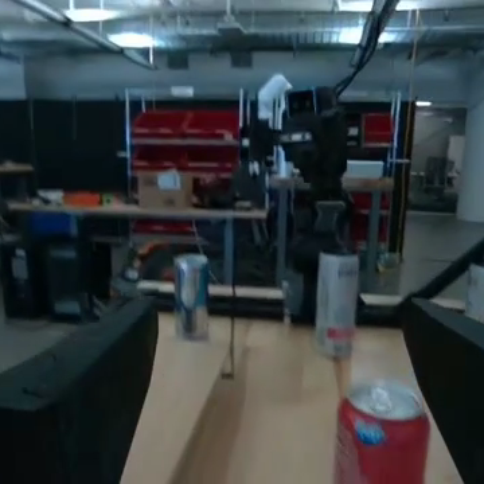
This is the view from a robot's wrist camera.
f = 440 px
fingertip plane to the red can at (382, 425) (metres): 0.135
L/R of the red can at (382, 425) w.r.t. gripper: right
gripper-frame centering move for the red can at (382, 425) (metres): right by 0.076 / down by 0.155
